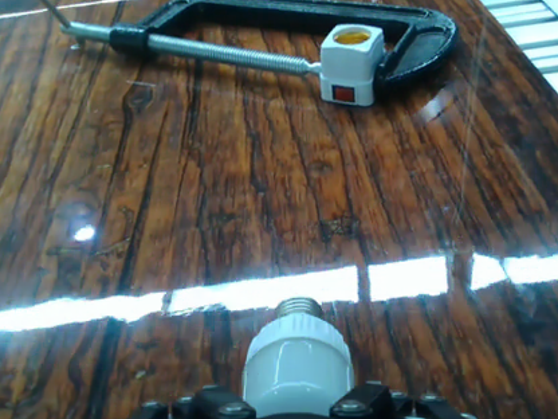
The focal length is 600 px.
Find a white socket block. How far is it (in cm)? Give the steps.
Location: (349, 59)
Endpoints: (346, 104), (356, 25)
Apparent span = √((356 − 346)² + (104 − 25)²) = 80 px
Real span ≈ 6.1 cm
Distance from the camera = focal length × real span ÷ apparent span = 600 × 6.1 ÷ 80 = 45.8 cm
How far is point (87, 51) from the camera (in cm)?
58.4
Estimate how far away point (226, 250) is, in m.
0.372
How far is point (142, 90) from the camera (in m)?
0.521
